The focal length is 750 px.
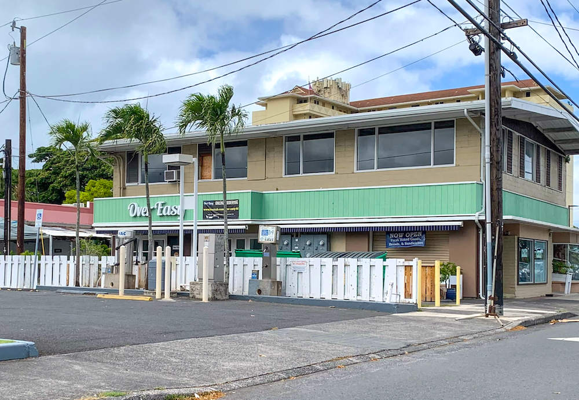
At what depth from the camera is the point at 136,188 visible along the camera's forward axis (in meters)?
30.5

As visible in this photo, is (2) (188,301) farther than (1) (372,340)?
Yes

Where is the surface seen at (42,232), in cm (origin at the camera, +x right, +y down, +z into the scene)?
(-1074, 140, 3253)

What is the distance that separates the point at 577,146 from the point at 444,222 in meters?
10.2

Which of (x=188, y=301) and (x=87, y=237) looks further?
(x=87, y=237)

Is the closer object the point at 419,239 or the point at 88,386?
the point at 88,386

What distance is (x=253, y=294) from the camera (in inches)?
808

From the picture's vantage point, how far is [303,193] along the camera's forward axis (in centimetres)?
2556

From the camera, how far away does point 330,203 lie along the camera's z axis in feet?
81.9

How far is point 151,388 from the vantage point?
8086 mm

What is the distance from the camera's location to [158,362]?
9758mm

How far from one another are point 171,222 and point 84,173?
37364 mm

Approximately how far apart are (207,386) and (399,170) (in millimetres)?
17146

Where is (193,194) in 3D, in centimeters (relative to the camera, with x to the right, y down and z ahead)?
(-355, -20, 2752)

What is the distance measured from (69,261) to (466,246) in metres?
12.8

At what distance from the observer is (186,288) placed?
21672 mm

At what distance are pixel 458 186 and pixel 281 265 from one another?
239 inches

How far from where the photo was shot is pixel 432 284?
2158 cm

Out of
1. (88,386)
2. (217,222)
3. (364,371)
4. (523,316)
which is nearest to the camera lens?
(88,386)

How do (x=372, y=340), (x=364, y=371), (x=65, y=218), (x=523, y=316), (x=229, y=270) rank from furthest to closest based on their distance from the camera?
(x=65, y=218) → (x=229, y=270) → (x=523, y=316) → (x=372, y=340) → (x=364, y=371)

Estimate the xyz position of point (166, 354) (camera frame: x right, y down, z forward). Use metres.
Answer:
(-1.71, 2.14, 10.38)

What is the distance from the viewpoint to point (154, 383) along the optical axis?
839 cm

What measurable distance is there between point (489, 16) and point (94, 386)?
1321 cm
